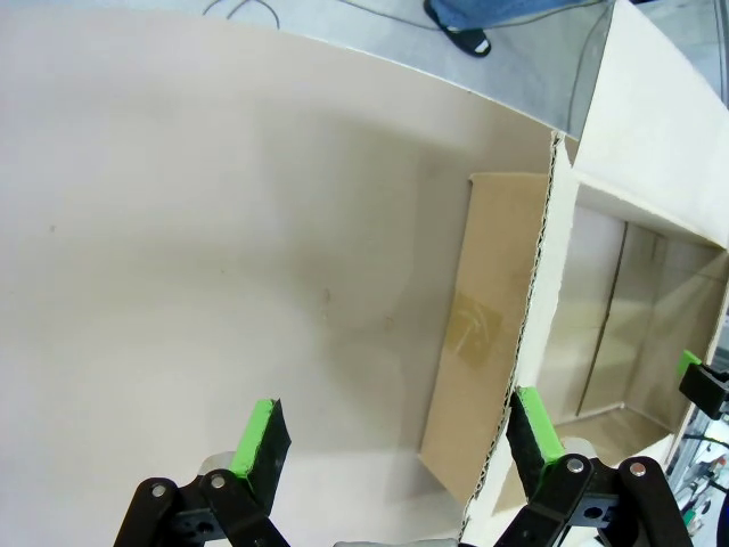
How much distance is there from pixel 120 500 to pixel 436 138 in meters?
0.377

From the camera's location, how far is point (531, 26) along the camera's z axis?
130.2 cm

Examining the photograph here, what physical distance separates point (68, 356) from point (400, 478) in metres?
0.297

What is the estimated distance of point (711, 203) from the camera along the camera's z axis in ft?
0.994

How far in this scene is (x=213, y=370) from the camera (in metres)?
0.267

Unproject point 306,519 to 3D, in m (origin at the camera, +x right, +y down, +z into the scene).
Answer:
(-0.051, 0.214, 0.325)

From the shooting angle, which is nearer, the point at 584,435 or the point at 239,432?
the point at 239,432

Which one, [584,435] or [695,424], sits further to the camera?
[695,424]

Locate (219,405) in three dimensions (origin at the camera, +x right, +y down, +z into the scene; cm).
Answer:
(-10.3, 8.9, 27.3)

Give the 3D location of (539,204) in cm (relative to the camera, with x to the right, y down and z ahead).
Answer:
(11.0, -4.7, 24.1)

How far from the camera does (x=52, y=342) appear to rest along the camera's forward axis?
8.59 inches

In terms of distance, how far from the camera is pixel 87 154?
8.10 inches

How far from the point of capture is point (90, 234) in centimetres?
21.7

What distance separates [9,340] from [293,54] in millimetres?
273

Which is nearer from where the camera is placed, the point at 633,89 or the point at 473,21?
the point at 633,89

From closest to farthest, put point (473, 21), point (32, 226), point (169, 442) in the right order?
point (32, 226) < point (169, 442) < point (473, 21)

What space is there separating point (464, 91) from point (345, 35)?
96.0 centimetres

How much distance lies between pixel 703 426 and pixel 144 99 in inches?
76.18

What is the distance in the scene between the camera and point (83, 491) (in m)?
0.242

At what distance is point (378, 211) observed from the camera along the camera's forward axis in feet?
0.946

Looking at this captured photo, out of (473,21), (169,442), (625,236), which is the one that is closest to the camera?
(169,442)

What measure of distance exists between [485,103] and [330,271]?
183 mm

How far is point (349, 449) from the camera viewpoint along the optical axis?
324 mm
